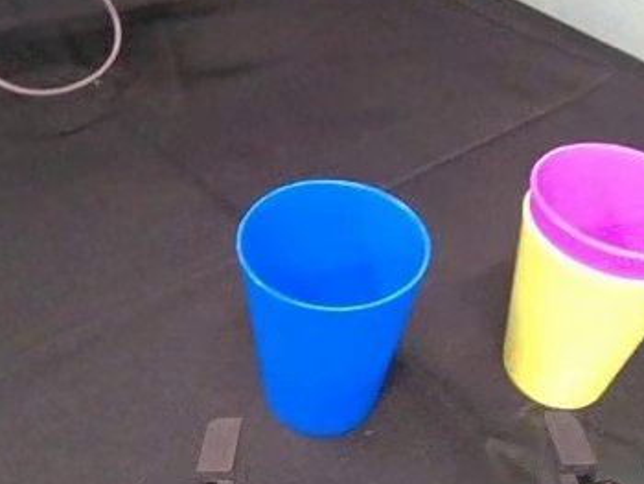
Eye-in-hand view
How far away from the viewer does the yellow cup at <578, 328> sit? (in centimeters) 25.5
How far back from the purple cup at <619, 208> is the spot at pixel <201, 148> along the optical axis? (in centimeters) 13.4
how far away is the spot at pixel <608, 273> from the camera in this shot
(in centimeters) 23.3
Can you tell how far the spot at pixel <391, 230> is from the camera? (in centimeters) 26.2
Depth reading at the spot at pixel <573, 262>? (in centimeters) 23.7
